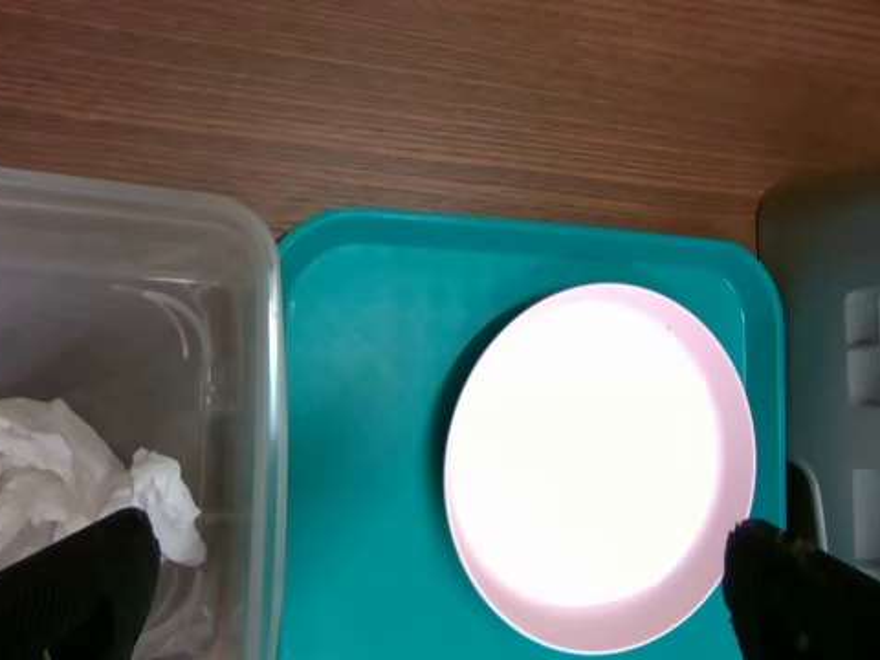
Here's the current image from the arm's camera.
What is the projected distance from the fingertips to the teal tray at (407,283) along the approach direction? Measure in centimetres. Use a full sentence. Moving straight along its axis, the tool tip reaches the level of the teal tray after 20.5 cm.
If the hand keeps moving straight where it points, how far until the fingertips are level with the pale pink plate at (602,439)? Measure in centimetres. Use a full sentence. Only counting the approach direction, the pale pink plate is forward of the fingertip plane by 19.5 cm.
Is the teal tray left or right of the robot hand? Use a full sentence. For alignment with the teal tray, the direction of travel is left.
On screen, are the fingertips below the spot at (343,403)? Yes.
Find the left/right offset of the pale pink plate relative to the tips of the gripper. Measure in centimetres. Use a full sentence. The TCP must translate sideways to align with the pale pink plate, by 8.7 cm to the right.
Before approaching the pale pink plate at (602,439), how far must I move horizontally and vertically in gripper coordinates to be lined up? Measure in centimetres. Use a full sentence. The in-plane displacement from the gripper axis to the pale pink plate at (602,439) amounts to 8.7 cm to the right and 12.3 cm down.
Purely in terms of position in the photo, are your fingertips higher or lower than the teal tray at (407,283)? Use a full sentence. In the photo, the fingertips appear lower than the teal tray at (407,283).
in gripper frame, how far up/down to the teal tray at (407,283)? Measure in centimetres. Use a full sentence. For the arm to point straight at the teal tray at (407,283), its up/down shift in the end effector's frame is 3.6 cm down.
